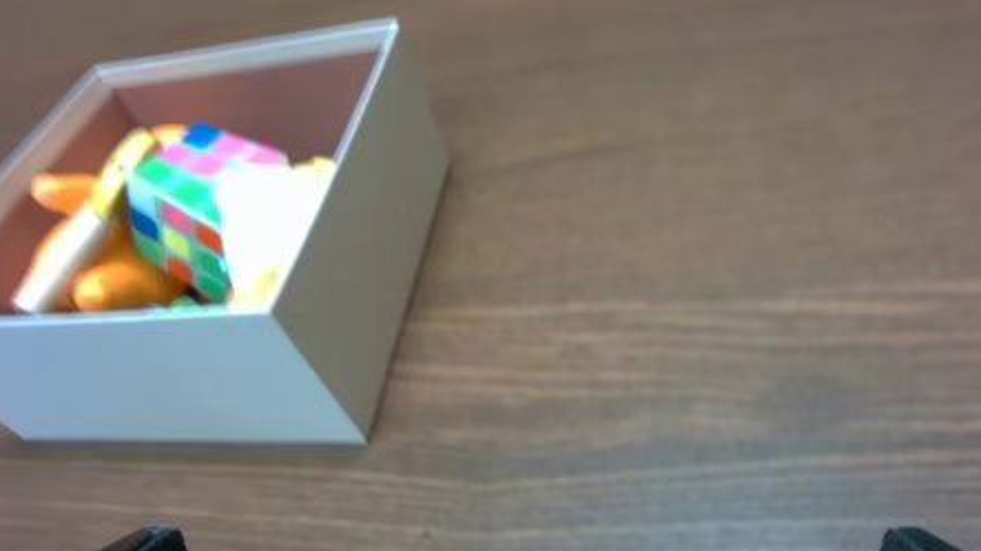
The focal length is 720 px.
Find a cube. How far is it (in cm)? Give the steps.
Position in the image: (176, 220)
Endpoints: (164, 268), (224, 132)
Size in the image = sqrt((224 - 164)**2 + (268 - 132)**2) = 149 px
Real size ~ 7.3 cm
Depth = focal length * real size / size in the image = 720 * 7.3 / 149 = 35.3 cm
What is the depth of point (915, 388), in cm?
27.0
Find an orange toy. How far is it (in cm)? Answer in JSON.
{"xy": [120, 284], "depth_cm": 33.6}
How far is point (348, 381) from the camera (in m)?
0.294
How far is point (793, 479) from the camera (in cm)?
25.8
